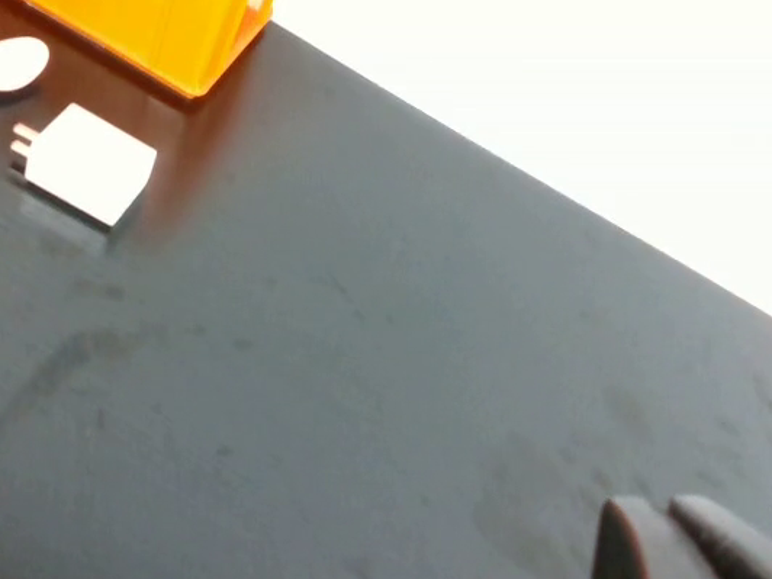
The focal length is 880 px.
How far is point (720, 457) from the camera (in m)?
0.588
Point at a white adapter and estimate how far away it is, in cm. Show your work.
Position in the image: (89, 163)
Edges: (19, 123), (138, 193)
Size in the image = sqrt((138 - 19)^2 + (193 - 123)^2) = 138 px
True size ≈ 7.3 cm
Depth = focal length * true size / size in the image = 880 * 7.3 / 138 = 46.6 cm
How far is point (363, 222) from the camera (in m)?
0.586
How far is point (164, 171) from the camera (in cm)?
54.0
